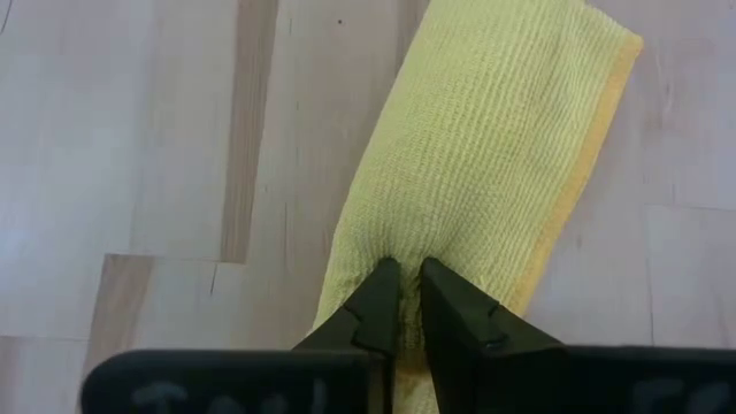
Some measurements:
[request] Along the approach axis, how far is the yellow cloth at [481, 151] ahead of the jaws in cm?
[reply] 1.4 cm
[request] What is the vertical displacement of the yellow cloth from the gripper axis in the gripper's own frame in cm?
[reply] 3.3 cm up
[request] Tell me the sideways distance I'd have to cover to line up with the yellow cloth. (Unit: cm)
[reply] 2.4 cm right
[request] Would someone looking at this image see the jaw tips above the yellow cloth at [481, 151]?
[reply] no
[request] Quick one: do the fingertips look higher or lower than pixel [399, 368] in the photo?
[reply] higher
